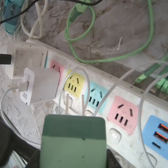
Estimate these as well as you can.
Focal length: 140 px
<question>Say the depth of the mint green plug at 73,143. A rough figure will do. Say it as you would aloud.</question>
<answer>Eight centimetres.</answer>
<question>how wide the white plug at 41,86 is? A rough figure will do. Say it as you would aloud.</question>
<answer>Six centimetres.</answer>
<question>Which is further into the scene, the white plug at 41,86 or the white power strip at 112,106?</question>
<answer>The white plug.</answer>
